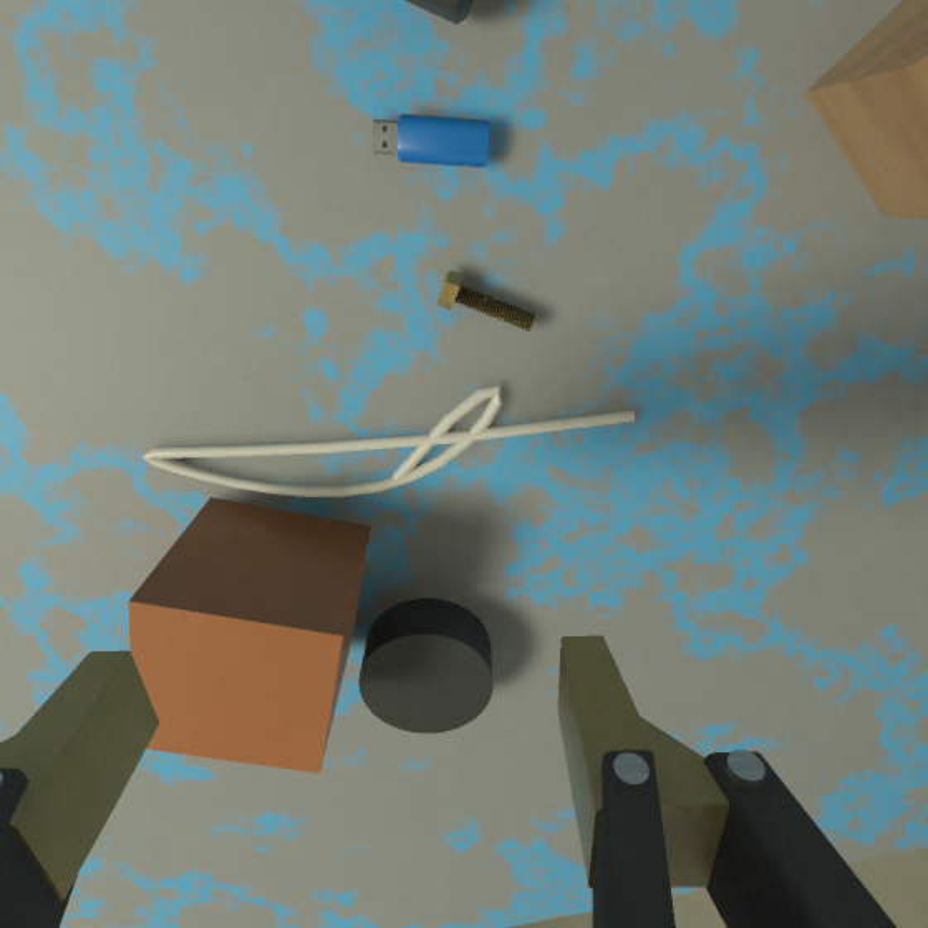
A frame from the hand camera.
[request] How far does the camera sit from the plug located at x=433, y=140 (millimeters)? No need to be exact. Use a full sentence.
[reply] The plug located at x=433, y=140 appears at a camera distance of 156 mm.
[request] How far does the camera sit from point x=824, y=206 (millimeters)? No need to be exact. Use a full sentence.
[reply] Point x=824, y=206 appears at a camera distance of 171 mm.
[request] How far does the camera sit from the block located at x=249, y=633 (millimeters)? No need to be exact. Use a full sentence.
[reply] The block located at x=249, y=633 appears at a camera distance of 164 mm.
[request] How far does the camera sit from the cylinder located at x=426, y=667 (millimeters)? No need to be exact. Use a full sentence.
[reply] The cylinder located at x=426, y=667 appears at a camera distance of 219 mm.
